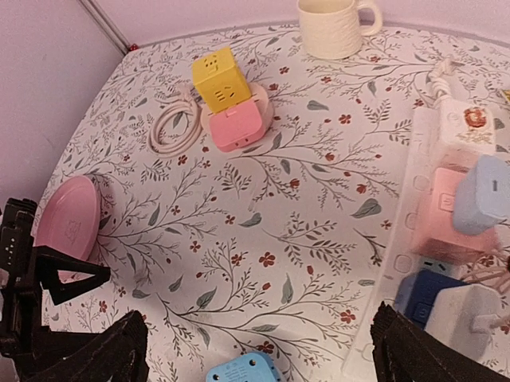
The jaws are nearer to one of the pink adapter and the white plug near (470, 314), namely the white plug.
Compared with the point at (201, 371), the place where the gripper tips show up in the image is higher.
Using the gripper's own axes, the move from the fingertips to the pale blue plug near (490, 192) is 5.6 in to the right, 1.3 in up and 1.9 in forward.
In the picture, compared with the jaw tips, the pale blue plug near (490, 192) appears higher.
